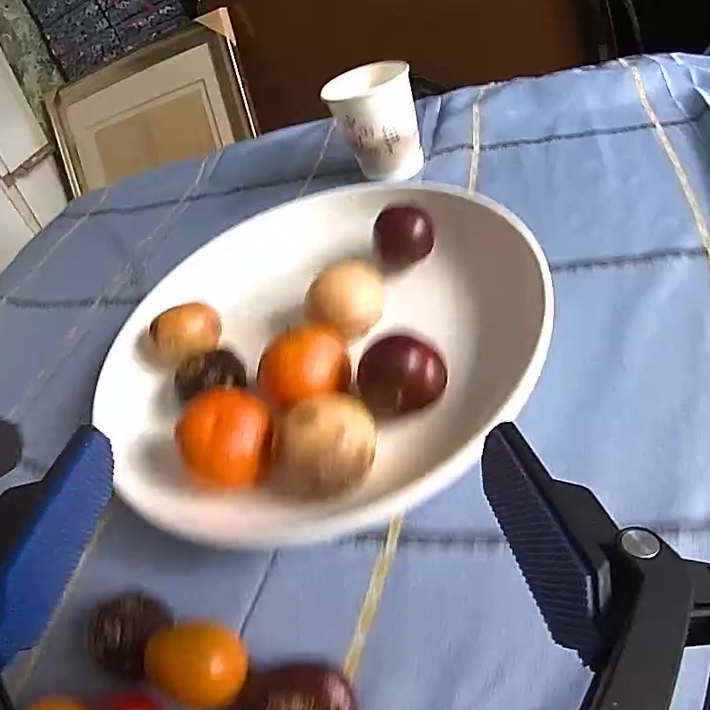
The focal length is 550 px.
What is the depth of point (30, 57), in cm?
148.8
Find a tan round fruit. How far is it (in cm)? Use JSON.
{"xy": [343, 298], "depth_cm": 29.7}
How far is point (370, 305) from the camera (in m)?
0.298
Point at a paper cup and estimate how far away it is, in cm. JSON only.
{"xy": [368, 100], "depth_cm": 40.1}
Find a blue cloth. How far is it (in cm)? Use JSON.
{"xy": [667, 443], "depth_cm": 19.0}
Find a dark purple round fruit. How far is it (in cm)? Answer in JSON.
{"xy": [403, 371], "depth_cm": 23.3}
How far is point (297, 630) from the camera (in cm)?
19.4
